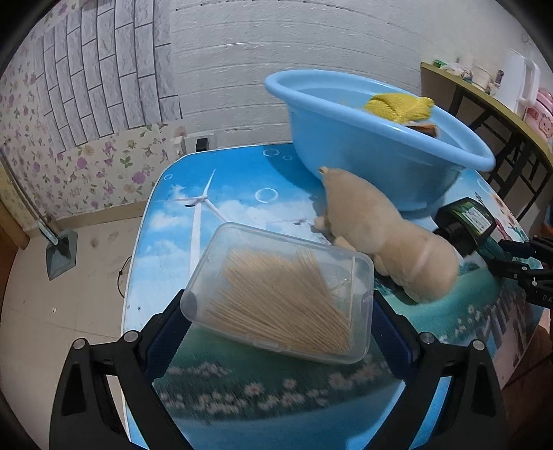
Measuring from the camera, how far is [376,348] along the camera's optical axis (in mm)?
109

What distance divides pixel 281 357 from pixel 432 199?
18.4 cm

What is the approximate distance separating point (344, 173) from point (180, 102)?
68.2 cm

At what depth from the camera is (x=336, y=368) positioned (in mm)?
103

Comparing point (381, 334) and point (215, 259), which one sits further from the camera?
point (215, 259)

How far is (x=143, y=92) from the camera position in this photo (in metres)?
0.487

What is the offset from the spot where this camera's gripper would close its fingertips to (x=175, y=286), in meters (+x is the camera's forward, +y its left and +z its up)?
(0.005, 0.073, -0.004)

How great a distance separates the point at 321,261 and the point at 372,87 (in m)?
0.301

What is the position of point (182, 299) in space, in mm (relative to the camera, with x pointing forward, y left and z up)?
(90, 45, -32)

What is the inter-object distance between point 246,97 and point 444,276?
71.5 centimetres

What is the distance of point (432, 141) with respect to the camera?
0.089 meters

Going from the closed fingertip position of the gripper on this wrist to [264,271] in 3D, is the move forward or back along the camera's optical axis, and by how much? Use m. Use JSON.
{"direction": "back", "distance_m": 0.028}

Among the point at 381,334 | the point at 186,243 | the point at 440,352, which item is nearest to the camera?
the point at 440,352

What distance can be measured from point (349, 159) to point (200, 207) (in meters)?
0.135

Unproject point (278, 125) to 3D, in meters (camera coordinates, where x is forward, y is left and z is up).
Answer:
(0.697, -0.003, 0.381)

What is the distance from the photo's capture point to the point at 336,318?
0.290ft

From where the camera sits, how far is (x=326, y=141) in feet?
0.481

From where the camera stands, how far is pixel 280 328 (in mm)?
86

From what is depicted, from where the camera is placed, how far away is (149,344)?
6.2 cm

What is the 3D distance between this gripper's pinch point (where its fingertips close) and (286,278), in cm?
3.3

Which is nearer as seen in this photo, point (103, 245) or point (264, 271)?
point (264, 271)

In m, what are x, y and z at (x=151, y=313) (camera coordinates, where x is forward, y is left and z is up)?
(0.120, 0.087, -0.056)

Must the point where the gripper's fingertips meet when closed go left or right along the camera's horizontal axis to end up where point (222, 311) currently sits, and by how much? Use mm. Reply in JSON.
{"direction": "left", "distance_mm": 25}

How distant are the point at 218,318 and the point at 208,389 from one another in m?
0.054

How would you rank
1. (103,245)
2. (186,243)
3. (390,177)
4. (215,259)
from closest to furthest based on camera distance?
(215,259) → (390,177) → (186,243) → (103,245)

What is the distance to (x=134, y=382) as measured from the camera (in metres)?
0.041

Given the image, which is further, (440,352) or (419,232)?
(419,232)
